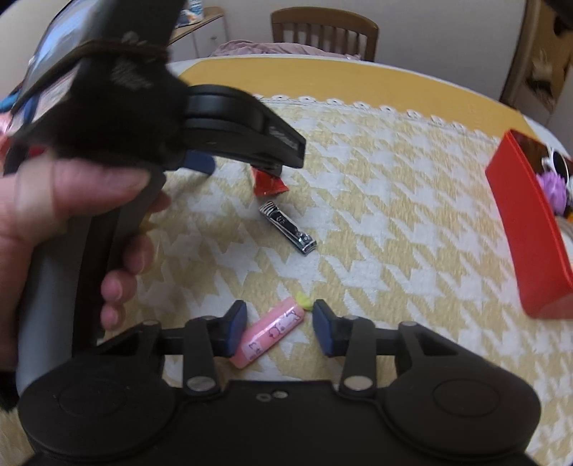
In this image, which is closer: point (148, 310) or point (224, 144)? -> point (224, 144)
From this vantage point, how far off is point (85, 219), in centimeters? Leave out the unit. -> 8.6
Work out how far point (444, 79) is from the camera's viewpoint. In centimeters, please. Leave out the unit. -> 85.0
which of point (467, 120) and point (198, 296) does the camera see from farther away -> point (467, 120)
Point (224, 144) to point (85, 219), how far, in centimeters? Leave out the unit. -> 7.1
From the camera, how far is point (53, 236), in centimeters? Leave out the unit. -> 8.2
